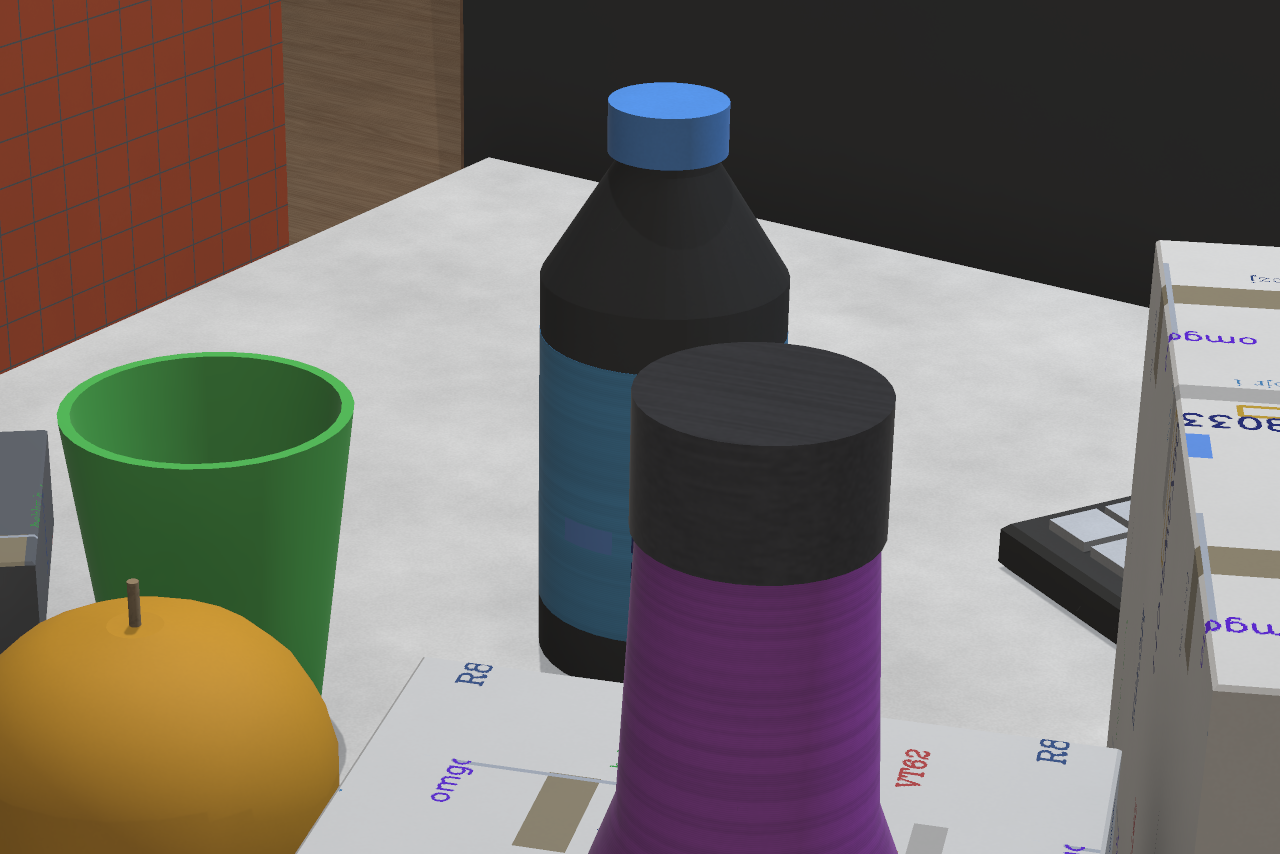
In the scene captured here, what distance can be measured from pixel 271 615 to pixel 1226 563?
273mm

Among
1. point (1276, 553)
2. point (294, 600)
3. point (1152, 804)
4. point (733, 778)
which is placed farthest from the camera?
point (294, 600)

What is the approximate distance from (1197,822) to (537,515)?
0.395 meters

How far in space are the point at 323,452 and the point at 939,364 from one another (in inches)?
12.62

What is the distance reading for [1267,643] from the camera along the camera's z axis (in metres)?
0.452

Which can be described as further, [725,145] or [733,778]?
[725,145]

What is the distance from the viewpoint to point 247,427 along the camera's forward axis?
2.347ft

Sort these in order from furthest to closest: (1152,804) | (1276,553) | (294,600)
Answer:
(294,600) > (1152,804) > (1276,553)

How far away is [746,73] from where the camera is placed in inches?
41.05

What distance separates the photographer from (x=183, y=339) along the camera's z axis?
3.092 feet

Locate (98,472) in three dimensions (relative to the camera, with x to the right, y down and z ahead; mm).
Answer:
(-125, 11, 658)

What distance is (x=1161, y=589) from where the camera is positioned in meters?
0.548

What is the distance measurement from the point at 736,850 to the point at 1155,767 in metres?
0.224

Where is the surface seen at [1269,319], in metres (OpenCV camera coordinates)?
(0.128, -0.022, 0.581)

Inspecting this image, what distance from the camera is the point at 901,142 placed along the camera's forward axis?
1017 mm

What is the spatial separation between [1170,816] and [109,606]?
9.22 inches

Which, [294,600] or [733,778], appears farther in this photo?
[294,600]

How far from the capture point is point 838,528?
1.035ft

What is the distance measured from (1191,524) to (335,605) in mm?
331

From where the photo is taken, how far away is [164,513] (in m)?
0.656

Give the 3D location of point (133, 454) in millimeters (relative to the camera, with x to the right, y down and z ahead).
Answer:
(-126, 7, 708)

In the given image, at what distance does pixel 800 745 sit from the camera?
32.4 centimetres

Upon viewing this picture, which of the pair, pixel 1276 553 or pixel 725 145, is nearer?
pixel 1276 553
